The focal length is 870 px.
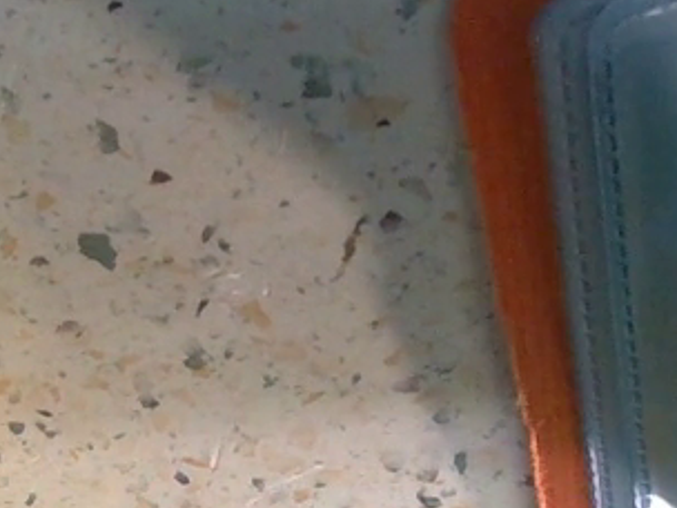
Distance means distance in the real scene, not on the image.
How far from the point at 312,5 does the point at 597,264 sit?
0.119ft

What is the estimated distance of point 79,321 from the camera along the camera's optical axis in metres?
0.088

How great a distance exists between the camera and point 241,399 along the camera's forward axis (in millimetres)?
94

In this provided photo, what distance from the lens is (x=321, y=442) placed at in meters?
0.097

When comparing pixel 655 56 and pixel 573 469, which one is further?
pixel 573 469

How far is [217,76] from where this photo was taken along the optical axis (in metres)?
0.076

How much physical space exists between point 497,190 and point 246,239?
2.5 centimetres

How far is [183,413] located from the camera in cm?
9.5

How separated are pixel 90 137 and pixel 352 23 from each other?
26 millimetres

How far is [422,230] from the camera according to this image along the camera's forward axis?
0.278 ft

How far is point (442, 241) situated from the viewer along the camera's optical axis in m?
0.085

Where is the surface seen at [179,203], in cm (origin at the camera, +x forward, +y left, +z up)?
(8.2, 1.5, 0.5)

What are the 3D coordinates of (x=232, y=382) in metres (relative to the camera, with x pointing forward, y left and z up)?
(0.093, 0.011, -0.013)

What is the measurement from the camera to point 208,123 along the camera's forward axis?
78 millimetres

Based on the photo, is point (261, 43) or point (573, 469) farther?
point (573, 469)

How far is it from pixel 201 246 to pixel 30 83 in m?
0.022

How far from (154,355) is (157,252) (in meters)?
0.012

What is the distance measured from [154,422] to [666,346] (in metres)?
0.054

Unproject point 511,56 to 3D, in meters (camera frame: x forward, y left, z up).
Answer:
(0.076, -0.015, 0.017)

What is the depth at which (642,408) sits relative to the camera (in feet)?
0.301
